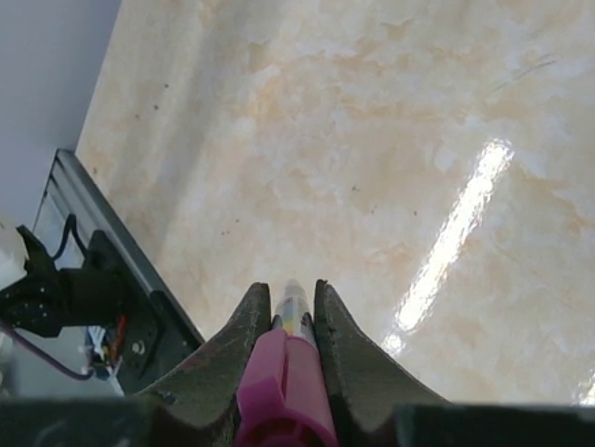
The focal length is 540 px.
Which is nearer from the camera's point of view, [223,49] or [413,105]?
[413,105]

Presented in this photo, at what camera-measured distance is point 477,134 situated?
30.7 centimetres

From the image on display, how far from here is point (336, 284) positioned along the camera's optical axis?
0.377m

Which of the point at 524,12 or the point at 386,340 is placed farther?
the point at 386,340

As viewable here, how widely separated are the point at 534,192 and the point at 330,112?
168 millimetres

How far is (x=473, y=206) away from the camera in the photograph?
30.5cm

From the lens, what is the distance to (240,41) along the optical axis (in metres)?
0.487

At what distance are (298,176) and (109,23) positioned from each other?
1.594ft

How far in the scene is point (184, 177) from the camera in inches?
21.09

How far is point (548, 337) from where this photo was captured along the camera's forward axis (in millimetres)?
268

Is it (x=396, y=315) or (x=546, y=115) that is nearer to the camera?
(x=546, y=115)

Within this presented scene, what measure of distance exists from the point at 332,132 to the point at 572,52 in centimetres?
16.9

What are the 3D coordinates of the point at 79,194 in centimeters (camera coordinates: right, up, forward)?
(-29.2, 3.9, 72.0)

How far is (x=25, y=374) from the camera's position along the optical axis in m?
0.797

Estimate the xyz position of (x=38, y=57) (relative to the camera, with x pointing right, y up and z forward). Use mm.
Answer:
(-347, 222, 718)

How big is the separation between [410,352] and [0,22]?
654 mm

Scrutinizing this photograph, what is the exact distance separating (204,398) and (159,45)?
0.586 m

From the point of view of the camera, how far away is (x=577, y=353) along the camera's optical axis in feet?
0.842

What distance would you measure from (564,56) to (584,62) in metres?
0.011

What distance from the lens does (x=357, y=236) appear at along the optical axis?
14.43 inches

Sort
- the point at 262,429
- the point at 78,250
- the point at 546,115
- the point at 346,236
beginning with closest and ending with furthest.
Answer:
the point at 262,429
the point at 546,115
the point at 346,236
the point at 78,250

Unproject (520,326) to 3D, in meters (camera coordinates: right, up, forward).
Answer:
(0.118, -0.054, 0.278)

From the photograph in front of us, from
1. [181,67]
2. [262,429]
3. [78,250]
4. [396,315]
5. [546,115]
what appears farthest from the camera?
[78,250]
